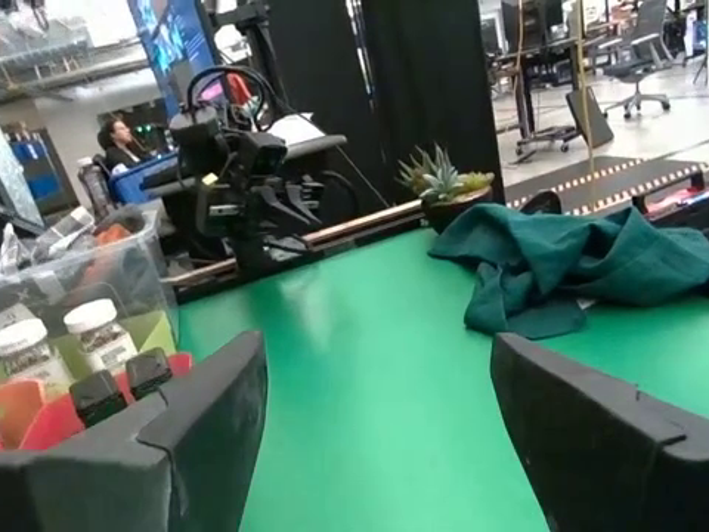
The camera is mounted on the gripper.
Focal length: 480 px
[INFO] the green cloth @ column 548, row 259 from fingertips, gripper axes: 0.183 meters right, then 0.089 meters down, then 0.318 meters forward.
